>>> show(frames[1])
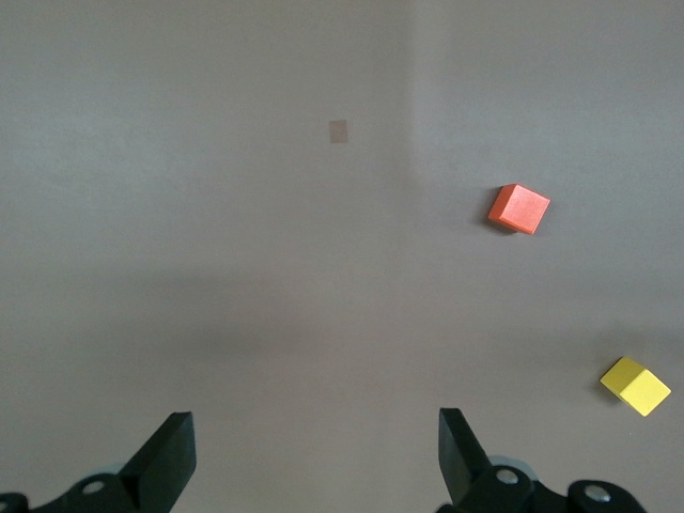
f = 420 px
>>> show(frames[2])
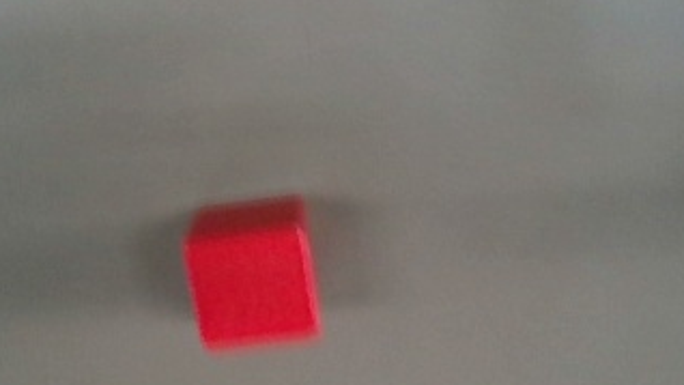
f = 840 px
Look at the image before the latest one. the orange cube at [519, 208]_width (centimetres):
6.5
